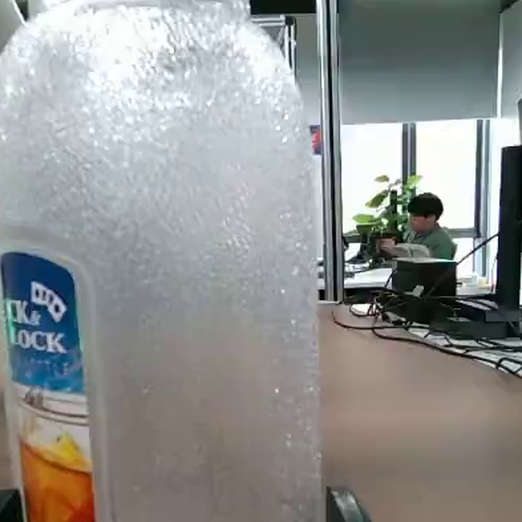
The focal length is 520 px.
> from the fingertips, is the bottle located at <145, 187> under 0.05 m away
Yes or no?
No.
